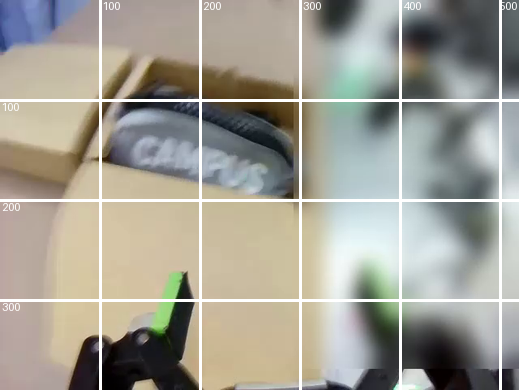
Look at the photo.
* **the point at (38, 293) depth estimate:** 26.5 centimetres
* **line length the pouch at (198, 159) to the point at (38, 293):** 25.4 centimetres
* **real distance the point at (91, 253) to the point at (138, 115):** 14.9 centimetres
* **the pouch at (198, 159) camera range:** 31.5 centimetres
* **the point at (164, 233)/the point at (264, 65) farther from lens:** The point at (264, 65)
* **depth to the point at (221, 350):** 21.2 centimetres
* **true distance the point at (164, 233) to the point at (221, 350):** 11.2 centimetres
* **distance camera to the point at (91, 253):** 22.8 centimetres
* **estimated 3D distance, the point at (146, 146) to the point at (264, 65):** 33.0 centimetres
